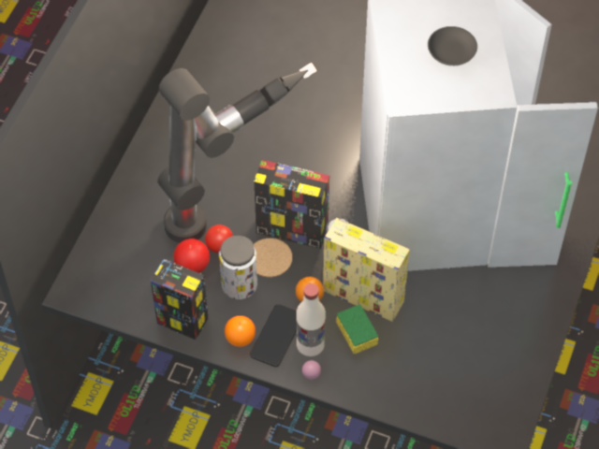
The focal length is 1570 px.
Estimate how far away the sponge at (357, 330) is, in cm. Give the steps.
Real size ≈ 9.6 cm
Edges: (346, 309), (367, 347)
Size in pixels = √((367 − 346)² + (347 − 309)²) = 43 px
Distance = focal length × real size ÷ size in pixels = 1570 × 9.6 ÷ 43 = 350.5 cm
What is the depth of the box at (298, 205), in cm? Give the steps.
Real size ≈ 16.5 cm
Edges: (254, 195), (327, 212)
Size in pixels = √((327 − 254)² + (212 − 195)²) = 75 px
Distance = focal length × real size ÷ size in pixels = 1570 × 16.5 ÷ 75 = 345.4 cm
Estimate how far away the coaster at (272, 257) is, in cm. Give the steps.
Real size ≈ 7.8 cm
Edges: (256, 257), (291, 257)
Size in pixels = 291 − 256 = 35 px
Distance = focal length × real size ÷ size in pixels = 1570 × 7.8 ÷ 35 = 349.9 cm
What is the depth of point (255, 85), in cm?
379.9
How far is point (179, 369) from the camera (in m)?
4.126
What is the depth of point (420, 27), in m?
3.144
